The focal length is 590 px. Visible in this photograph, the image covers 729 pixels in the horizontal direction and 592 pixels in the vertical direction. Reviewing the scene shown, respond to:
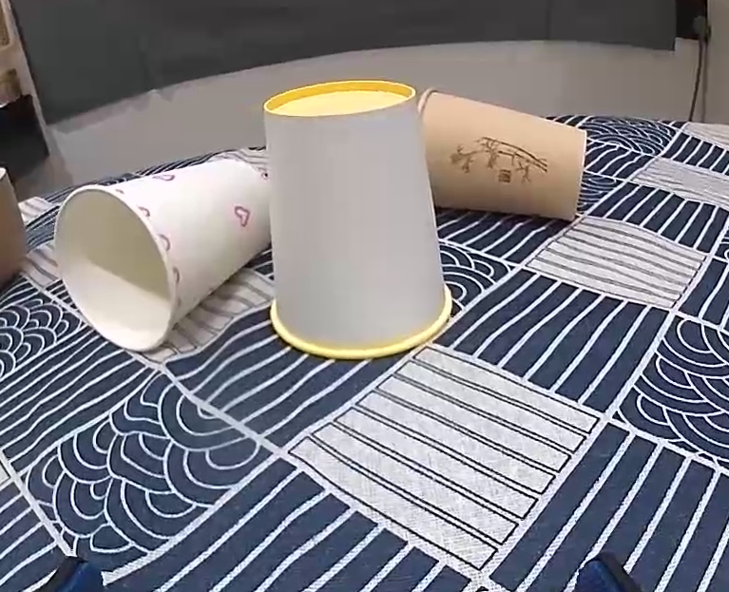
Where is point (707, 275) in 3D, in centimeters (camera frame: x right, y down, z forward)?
(16.8, -1.7, 25.4)

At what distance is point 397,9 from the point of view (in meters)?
0.895

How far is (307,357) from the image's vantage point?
0.741ft

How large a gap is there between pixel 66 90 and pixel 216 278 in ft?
3.091

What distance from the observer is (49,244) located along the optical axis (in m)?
0.382

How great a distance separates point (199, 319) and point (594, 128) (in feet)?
1.198

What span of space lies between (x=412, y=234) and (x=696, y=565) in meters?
0.145

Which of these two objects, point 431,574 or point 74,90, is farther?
point 74,90

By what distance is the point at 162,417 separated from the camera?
0.672ft

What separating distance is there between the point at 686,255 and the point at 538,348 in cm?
12.5

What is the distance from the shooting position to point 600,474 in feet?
0.529

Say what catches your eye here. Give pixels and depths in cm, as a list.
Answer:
- heart-print cup [163,251]: 21.1 cm
- brown cup [501,165]: 28.6 cm
- yellow-rimmed white cup [354,222]: 20.1 cm
- cloth [430,488]: 16.4 cm

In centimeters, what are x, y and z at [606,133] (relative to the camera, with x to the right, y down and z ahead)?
(19.9, -14.1, 44.5)

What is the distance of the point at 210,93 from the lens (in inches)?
38.04

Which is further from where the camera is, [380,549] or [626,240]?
[626,240]

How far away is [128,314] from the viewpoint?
251 millimetres

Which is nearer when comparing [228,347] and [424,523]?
[424,523]

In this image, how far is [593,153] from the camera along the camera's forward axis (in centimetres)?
40.9
